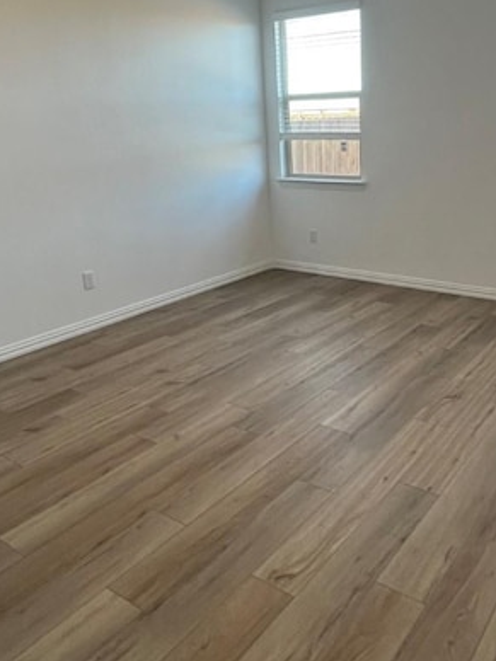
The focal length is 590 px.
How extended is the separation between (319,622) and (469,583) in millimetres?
484

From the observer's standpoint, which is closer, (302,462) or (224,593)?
(224,593)

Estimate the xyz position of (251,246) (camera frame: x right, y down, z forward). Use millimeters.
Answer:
(62, -807, 5443)

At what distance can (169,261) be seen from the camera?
4776mm

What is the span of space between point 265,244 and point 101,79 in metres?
2.15

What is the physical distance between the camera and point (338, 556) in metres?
2.02

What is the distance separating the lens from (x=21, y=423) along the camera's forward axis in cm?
313

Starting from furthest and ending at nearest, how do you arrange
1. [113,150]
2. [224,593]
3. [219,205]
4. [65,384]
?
[219,205], [113,150], [65,384], [224,593]

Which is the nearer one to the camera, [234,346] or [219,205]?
[234,346]

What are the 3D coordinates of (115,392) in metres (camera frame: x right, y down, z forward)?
(-0.69, 0.31, 3.36)

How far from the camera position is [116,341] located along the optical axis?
4111mm

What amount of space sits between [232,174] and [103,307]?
1628 mm

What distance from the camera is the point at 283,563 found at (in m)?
2.02

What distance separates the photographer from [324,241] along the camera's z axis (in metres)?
5.23

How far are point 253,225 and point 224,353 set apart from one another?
198 centimetres

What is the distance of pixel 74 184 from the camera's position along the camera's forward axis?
13.3 feet

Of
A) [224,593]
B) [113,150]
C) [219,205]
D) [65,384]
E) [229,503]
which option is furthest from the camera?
[219,205]

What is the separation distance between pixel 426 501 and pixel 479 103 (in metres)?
3.06

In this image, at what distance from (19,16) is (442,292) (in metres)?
3.47

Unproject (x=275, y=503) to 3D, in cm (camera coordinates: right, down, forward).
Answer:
(12, 64, 231)

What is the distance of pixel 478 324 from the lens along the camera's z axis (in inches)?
153

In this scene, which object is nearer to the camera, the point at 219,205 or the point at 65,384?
the point at 65,384

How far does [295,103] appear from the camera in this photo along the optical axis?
5.06 metres
